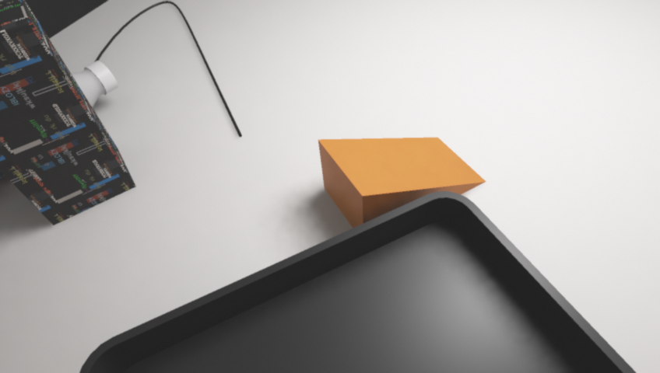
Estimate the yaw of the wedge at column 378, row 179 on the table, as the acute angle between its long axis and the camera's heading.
67°
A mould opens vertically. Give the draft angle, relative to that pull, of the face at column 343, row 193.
0°
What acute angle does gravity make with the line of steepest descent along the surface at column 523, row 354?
90°
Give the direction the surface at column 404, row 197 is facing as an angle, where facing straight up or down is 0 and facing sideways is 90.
90°
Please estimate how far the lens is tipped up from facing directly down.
41°
